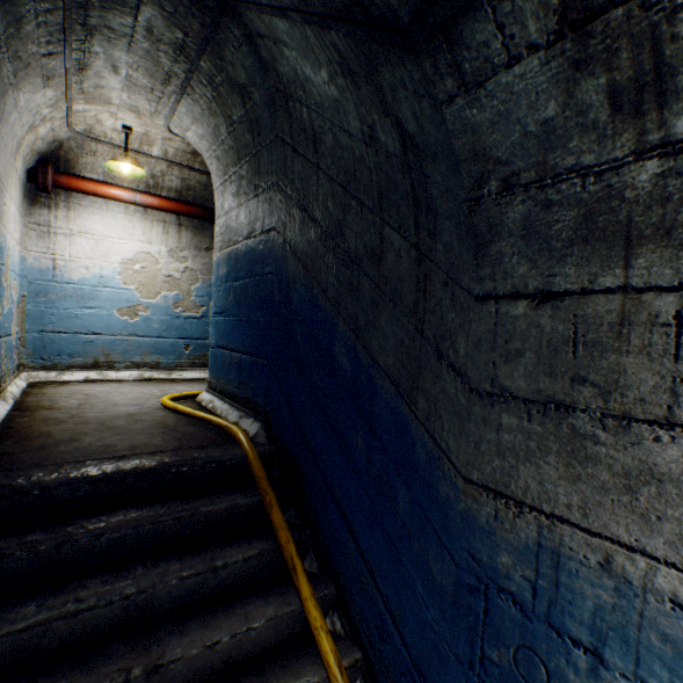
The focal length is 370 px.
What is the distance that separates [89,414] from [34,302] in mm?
2311

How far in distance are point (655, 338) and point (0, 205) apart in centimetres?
435

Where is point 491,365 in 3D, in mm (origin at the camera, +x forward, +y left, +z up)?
(1296, -522, -87)

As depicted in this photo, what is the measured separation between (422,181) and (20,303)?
4979 millimetres

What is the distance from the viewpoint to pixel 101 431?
9.06 feet

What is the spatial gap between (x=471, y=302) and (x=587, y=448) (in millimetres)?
588

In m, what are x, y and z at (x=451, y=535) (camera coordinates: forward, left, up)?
(1.40, -0.42, -0.74)

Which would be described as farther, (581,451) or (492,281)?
(492,281)

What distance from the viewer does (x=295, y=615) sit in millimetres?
1817

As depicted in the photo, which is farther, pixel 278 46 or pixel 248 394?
pixel 248 394

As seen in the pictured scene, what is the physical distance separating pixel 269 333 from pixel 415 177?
64.0 inches

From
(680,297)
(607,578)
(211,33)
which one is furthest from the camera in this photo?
(211,33)

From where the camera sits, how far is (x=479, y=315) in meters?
1.33

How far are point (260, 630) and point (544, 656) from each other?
1233 mm

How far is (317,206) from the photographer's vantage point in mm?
2281

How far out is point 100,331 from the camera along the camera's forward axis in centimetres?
496

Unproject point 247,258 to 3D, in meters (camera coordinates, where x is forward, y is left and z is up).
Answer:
(3.17, 0.80, 0.71)

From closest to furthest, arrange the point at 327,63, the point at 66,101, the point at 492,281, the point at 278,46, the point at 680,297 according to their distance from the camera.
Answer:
the point at 680,297, the point at 492,281, the point at 327,63, the point at 278,46, the point at 66,101

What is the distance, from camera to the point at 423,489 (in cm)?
152

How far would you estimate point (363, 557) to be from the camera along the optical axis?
1.80 meters

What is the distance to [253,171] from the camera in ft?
10.2

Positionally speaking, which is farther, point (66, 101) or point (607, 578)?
point (66, 101)

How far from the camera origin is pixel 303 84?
216cm
